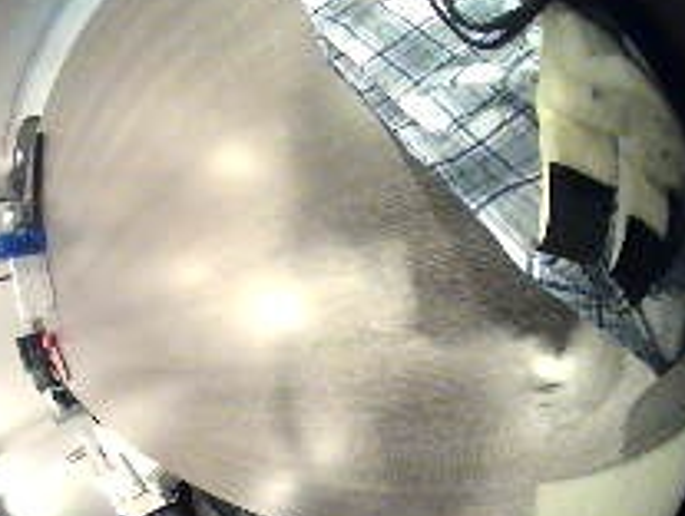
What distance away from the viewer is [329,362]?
0.160 m

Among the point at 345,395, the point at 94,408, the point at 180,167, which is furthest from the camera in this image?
the point at 94,408

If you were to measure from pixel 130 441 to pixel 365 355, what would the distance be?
583mm

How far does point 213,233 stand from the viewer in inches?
7.19

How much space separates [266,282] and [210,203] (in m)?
0.082

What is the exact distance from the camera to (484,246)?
5.19 inches

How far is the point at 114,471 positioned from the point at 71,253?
254.3cm

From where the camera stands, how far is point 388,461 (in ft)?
0.491

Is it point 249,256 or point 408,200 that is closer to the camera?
point 408,200

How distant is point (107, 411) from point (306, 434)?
0.572m

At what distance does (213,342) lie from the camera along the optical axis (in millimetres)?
192

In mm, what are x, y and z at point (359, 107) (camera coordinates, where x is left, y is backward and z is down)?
(-13, -145, -92)

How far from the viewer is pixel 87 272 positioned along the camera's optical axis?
277 mm

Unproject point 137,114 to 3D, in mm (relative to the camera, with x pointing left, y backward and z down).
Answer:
(220, -210, -186)

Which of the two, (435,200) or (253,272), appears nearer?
(435,200)

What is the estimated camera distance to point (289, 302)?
0.545 feet

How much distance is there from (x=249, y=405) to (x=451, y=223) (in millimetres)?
211

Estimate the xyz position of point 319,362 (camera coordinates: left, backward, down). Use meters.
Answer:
(0.014, -0.163, 0.072)

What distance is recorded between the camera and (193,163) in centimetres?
18.5

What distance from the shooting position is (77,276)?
11.77 inches

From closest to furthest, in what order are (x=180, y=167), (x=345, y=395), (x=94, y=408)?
(x=345, y=395), (x=180, y=167), (x=94, y=408)

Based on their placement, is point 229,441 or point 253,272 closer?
point 253,272

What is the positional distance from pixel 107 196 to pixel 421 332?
0.388 metres
